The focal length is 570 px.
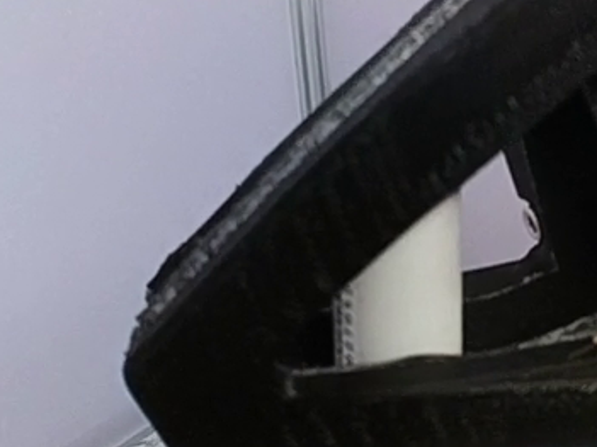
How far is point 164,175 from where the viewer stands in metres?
0.641

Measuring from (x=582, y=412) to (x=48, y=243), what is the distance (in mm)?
574

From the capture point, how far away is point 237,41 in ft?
2.227

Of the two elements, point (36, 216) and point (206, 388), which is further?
point (36, 216)

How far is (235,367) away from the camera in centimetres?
6.1

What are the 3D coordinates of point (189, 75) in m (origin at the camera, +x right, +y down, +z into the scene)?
(-0.128, -0.168, 0.641)

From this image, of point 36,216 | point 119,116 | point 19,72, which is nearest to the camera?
point 19,72

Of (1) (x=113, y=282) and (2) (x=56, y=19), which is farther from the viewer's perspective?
(1) (x=113, y=282)

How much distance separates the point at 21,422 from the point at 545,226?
1.993 feet

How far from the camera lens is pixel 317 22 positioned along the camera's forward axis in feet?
2.395

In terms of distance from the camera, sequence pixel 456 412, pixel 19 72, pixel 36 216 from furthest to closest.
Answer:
1. pixel 36 216
2. pixel 19 72
3. pixel 456 412

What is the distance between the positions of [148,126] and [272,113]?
0.186 meters

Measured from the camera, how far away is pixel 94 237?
588 mm

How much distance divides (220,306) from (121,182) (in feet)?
1.884

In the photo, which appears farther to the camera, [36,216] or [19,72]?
[36,216]

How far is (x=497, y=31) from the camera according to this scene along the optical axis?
47 mm

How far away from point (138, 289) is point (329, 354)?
0.603 m

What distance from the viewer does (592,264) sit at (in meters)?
0.074

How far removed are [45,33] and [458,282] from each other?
558 mm

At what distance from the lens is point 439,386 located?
0.057 meters

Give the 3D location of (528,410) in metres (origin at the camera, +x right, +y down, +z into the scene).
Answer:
(0.024, 0.020, 0.055)

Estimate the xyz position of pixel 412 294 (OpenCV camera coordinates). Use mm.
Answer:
(12, 8, 59)

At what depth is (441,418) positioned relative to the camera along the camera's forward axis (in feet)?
0.188
